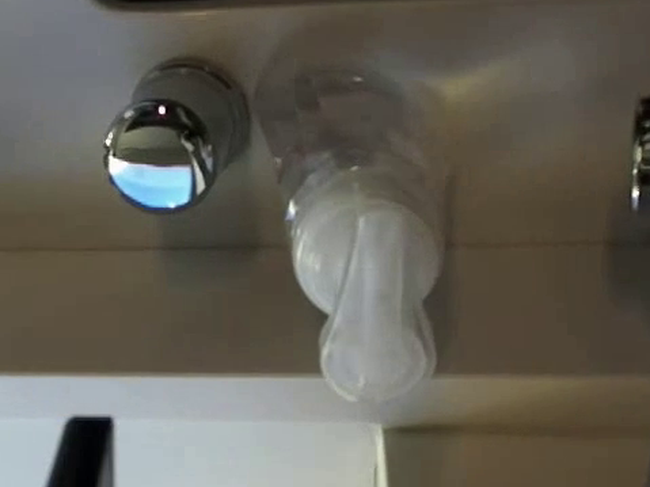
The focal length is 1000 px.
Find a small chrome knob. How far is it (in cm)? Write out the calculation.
Position in the image: (181, 129)
Endpoints: (128, 106), (223, 169)
Size in pixels = √((223 − 128)² + (169 − 106)²) = 114 px
Physical size ≈ 3.9 cm
Depth = focal length × physical size ÷ size in pixels = 1000 × 3.9 ÷ 114 = 34.2 cm
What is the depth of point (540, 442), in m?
0.33
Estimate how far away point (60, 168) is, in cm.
41.2
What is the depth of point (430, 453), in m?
0.33
